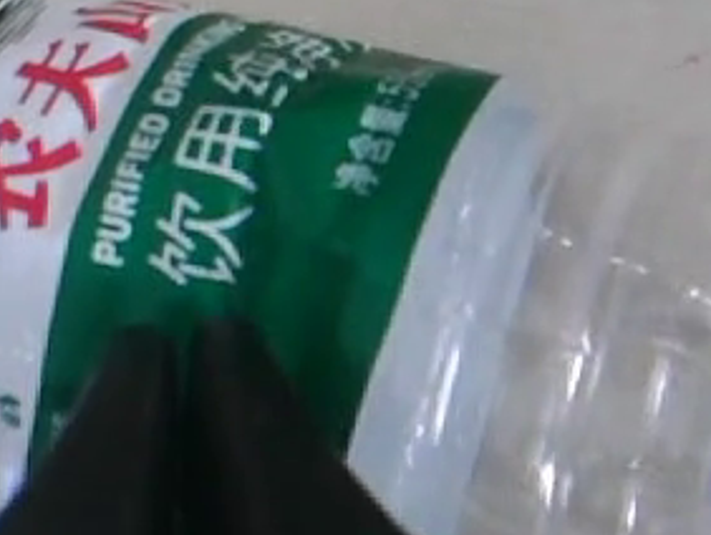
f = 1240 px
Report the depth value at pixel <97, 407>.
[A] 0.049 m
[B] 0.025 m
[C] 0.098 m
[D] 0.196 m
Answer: [C] 0.098 m
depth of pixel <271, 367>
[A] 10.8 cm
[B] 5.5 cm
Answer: [A] 10.8 cm
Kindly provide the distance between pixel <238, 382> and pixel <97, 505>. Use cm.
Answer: 2.2 cm.
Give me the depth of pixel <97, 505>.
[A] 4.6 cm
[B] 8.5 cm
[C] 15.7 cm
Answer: [B] 8.5 cm
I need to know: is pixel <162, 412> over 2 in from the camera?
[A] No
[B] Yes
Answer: [B] Yes
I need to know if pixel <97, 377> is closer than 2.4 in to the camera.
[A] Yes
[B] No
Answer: [B] No
